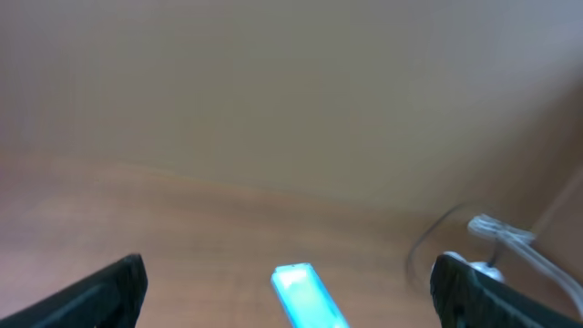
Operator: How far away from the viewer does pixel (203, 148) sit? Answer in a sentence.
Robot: From where the picture was taken, pixel (203, 148) is about 0.636 metres away.
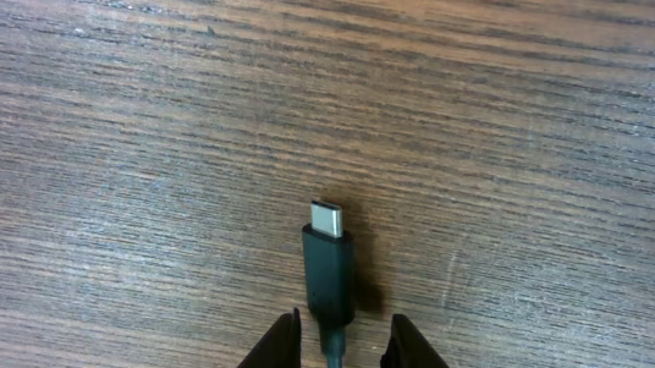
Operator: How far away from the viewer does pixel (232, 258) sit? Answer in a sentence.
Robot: From where the picture was taken, pixel (232, 258) is about 0.098 metres away.
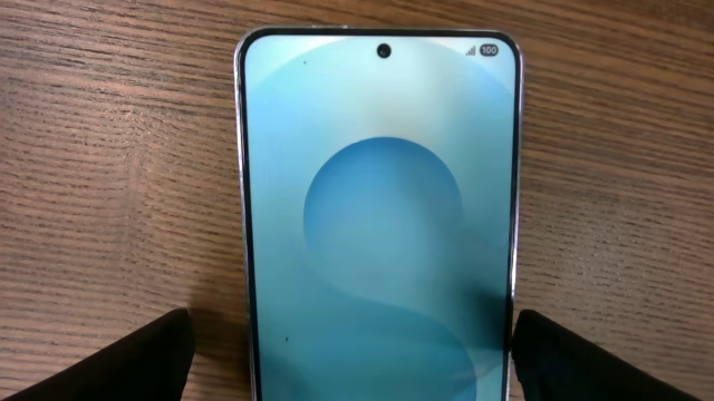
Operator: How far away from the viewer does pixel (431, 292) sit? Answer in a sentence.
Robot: From where the picture was taken, pixel (431, 292) is about 0.094 metres away.
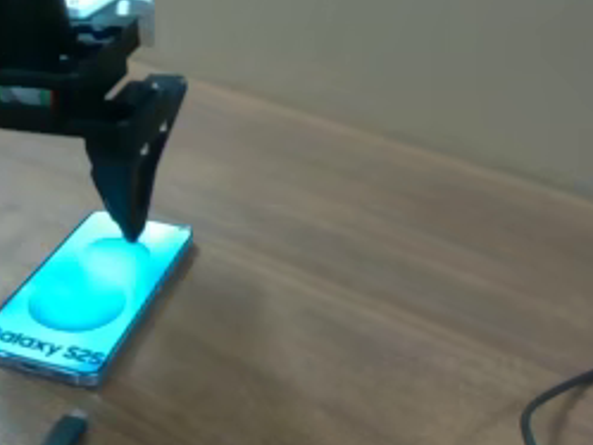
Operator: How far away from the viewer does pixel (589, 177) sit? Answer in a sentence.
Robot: From where the picture was taken, pixel (589, 177) is about 0.606 metres away.
